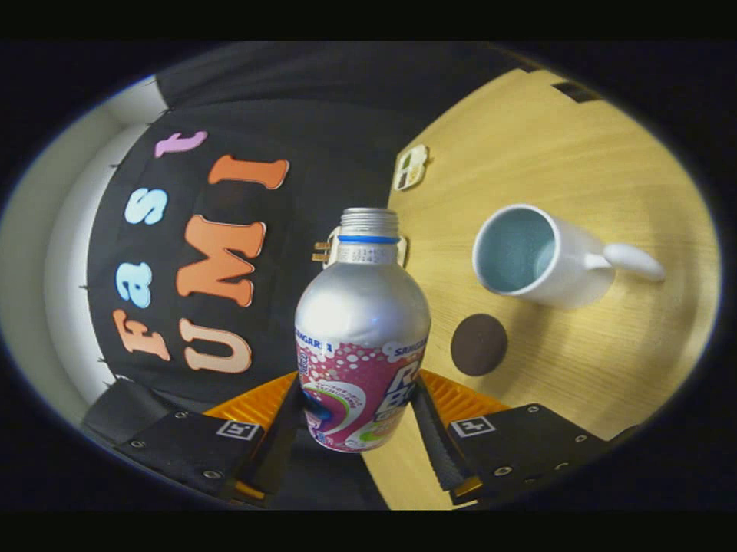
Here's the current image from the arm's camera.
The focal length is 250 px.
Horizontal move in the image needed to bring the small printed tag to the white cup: right.
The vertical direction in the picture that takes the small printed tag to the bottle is down.
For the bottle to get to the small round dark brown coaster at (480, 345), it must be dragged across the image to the right.
